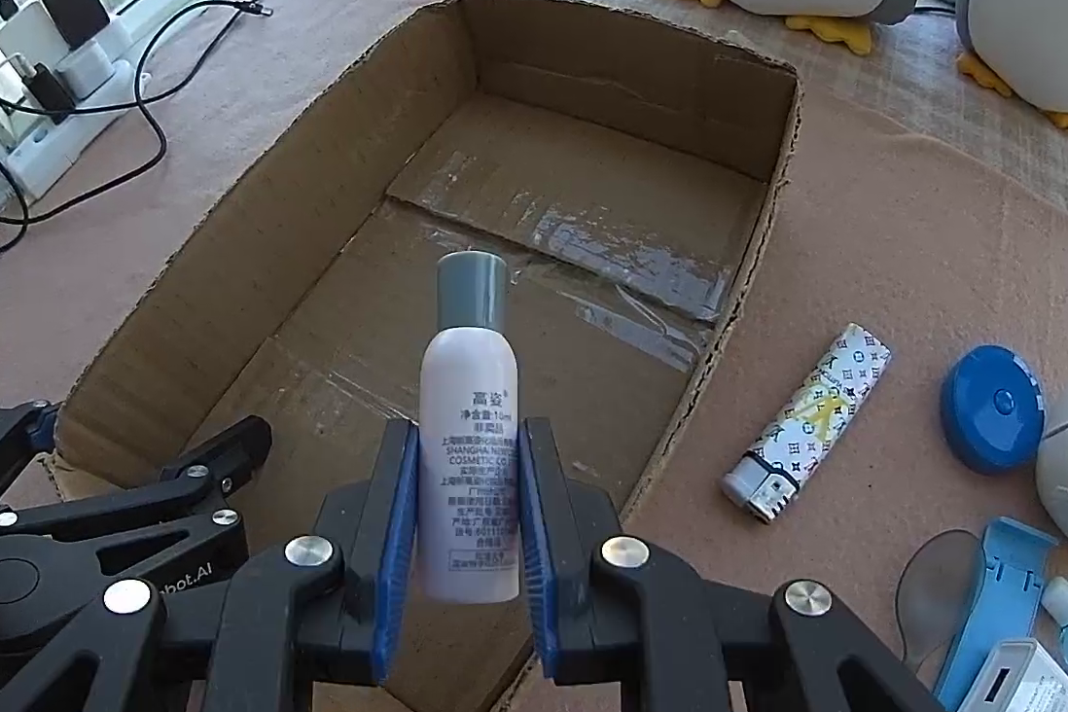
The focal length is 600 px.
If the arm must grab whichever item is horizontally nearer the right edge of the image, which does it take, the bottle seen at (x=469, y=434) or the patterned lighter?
the patterned lighter
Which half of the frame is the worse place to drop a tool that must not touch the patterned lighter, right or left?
right
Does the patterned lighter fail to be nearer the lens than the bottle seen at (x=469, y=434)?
yes
